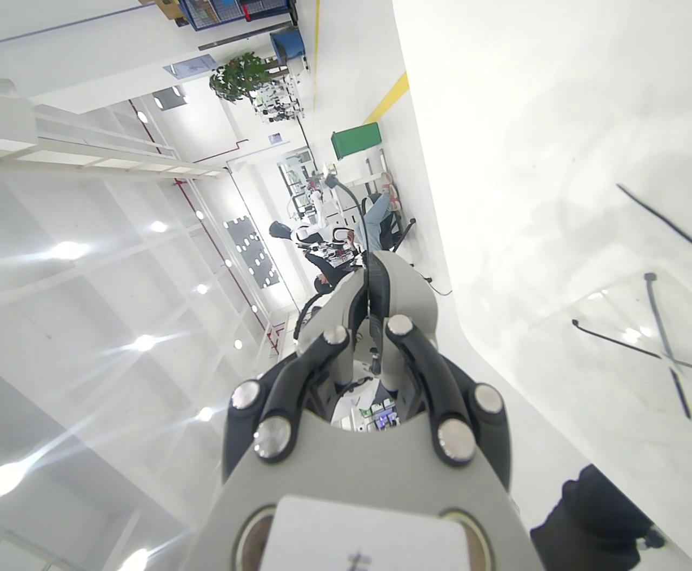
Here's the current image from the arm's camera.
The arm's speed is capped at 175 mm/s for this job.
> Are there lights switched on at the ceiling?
Yes, several are on.
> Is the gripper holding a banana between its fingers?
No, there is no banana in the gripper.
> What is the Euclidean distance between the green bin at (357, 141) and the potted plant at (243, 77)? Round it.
They're about 3.5 m apart.
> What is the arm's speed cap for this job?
175 mm/s
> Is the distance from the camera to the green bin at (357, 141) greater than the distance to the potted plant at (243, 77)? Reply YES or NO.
NO.
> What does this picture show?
A sideways view past a grey and black gripper into a bright white indoor workspace, with black strips on a white surface and people seated in the background.
